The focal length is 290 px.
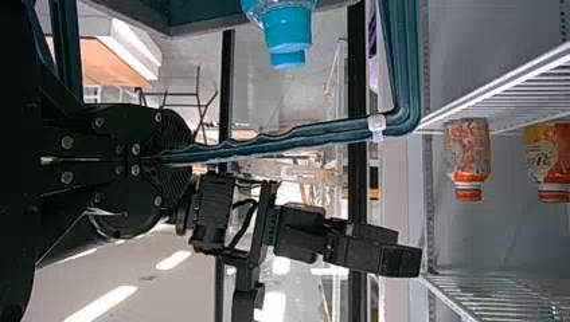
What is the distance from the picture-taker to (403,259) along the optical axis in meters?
0.264

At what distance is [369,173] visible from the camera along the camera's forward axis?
1.308 meters

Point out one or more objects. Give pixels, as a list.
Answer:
- teal plastic basket (316, 134)

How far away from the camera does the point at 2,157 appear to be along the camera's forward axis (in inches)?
3.28
